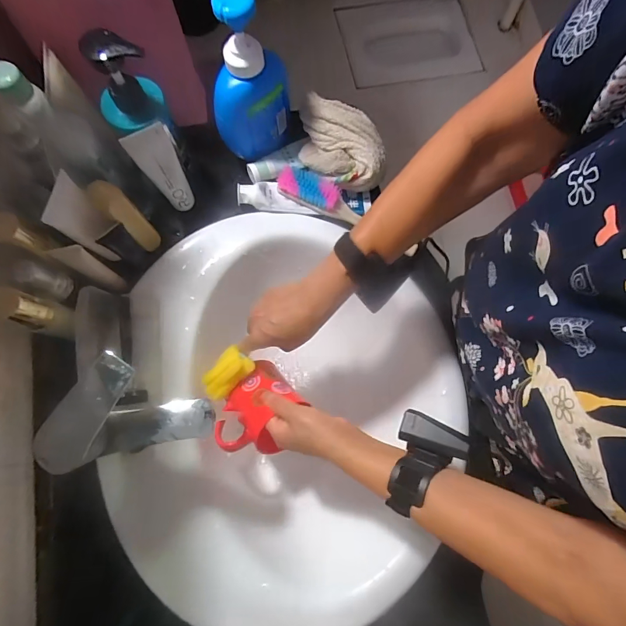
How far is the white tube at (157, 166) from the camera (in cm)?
49.2
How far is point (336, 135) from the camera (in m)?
0.51
